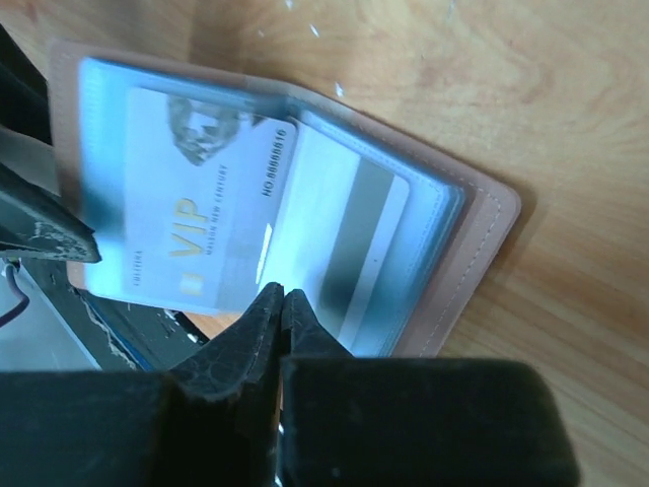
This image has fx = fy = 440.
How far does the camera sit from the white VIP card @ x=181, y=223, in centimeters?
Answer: 15.9 cm.
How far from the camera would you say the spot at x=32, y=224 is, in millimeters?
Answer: 141 mm.
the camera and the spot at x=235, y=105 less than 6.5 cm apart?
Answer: No.
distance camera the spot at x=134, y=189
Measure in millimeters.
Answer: 151 mm.
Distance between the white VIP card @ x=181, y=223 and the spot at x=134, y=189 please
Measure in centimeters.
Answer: 2.0 cm.
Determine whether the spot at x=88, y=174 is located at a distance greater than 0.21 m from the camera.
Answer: No.
